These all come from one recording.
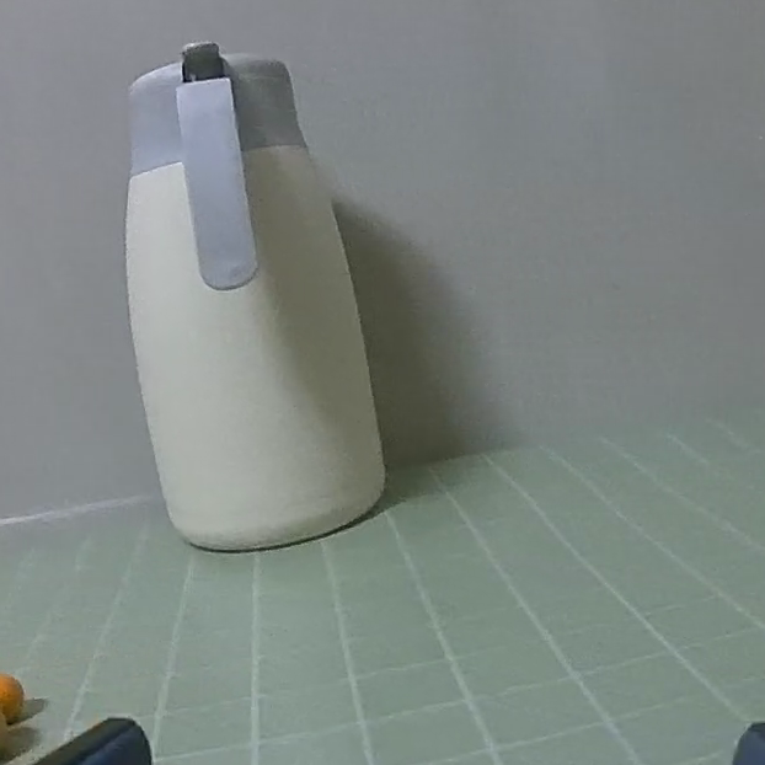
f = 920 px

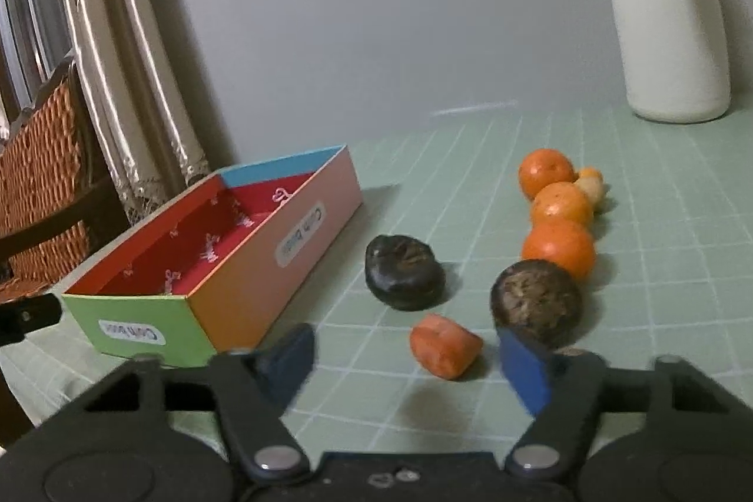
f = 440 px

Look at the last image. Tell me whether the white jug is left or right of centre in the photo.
Right.
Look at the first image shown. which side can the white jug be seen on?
Left.
